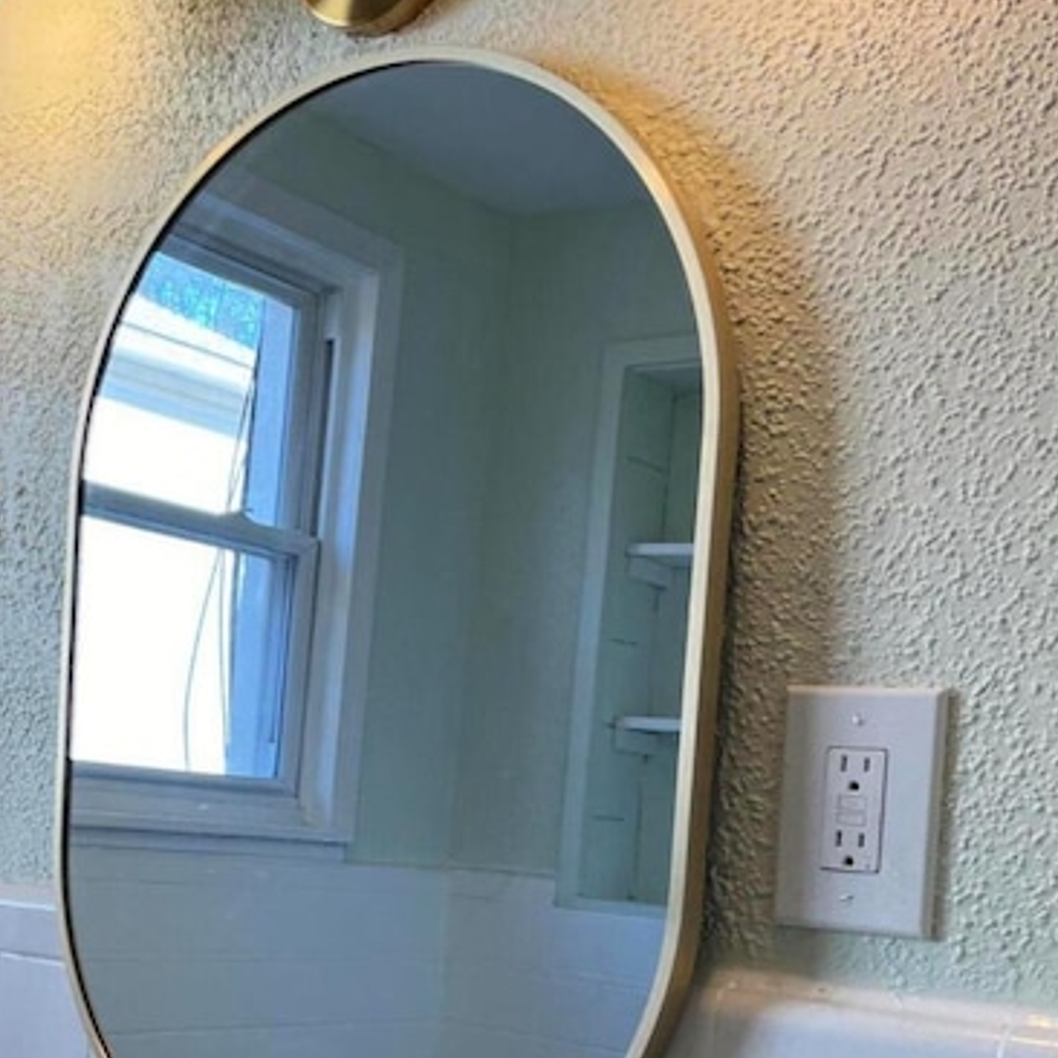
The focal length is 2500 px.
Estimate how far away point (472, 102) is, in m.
1.32
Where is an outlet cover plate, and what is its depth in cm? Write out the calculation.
Pixel: (900, 810)
Endpoints: (851, 932), (871, 689)
Span in pixels = sqrt((871 - 851)^2 + (932 - 689)^2) = 244 px
True span ≈ 11.6 cm
Depth = focal length * true span / span in pixels = 2500 * 11.6 / 244 = 118.9 cm
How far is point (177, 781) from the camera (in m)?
1.47
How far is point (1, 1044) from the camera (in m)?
1.57
